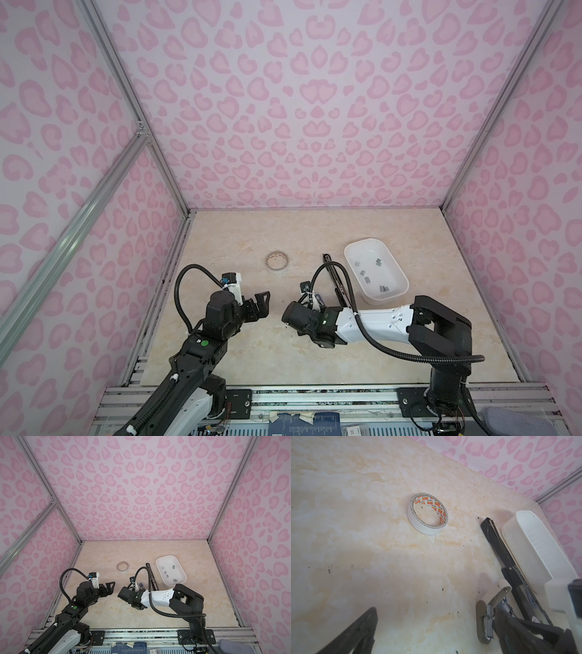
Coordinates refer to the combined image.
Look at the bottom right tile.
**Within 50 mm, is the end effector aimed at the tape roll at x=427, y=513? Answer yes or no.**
Yes.

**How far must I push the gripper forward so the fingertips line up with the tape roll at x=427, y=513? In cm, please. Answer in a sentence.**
Ignoring sideways offset, the tape roll at x=427, y=513 is ahead of the fingertips along the gripper's axis by 23.4 cm.

